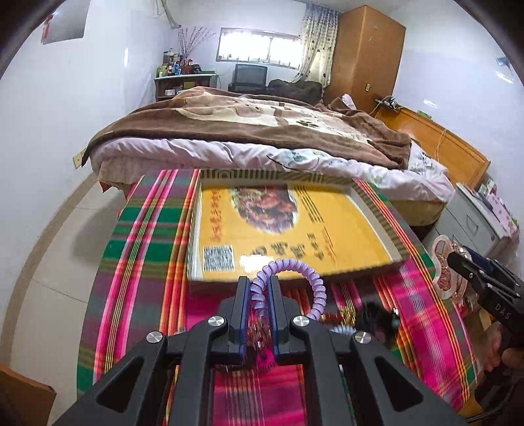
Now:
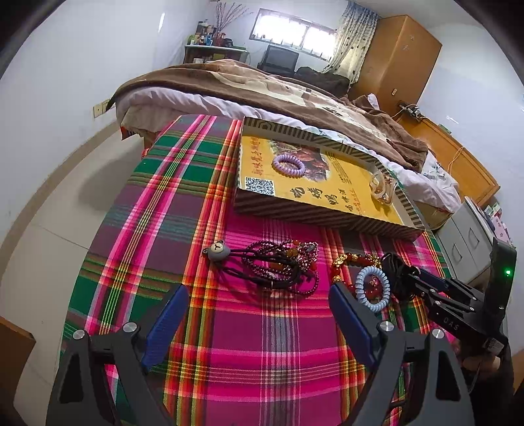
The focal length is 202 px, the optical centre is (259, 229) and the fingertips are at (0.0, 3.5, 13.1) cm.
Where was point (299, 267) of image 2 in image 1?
[253, 350]
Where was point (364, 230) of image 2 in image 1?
[336, 280]
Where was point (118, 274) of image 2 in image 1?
[106, 363]
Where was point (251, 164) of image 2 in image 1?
[210, 228]
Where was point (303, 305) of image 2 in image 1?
[265, 380]
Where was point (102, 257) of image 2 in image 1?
[92, 348]
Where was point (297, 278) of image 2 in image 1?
[252, 359]
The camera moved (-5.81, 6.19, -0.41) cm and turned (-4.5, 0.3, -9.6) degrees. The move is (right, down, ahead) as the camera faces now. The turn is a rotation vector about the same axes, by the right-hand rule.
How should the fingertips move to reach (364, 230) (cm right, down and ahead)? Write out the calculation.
Match in image 1: (336, 280)
Lens distortion: too large to triangulate
Depth by eye: about 25.3 cm
Right of the camera: about 14.5 cm
Down from the camera: about 0.1 cm
Offset = (right, down, depth) - fingertips = (14.5, 0.1, 25.3) - (0.0, 3.5, 13.1) = (14.5, -3.4, 12.2) cm
Is that point where the fingertips would close? no
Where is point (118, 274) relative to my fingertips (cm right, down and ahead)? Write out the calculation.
Match in image 1: (106, 363)
Lens distortion: too large to triangulate
Depth by eye: about 14.1 cm
Right of the camera: about -12.3 cm
Down from the camera: about 3.9 cm
Offset = (right, down, depth) - fingertips = (-12.3, 3.9, 14.1) - (0.0, 3.5, 13.1) = (-12.3, 0.4, 1.0) cm
Is that point where the fingertips would close? no
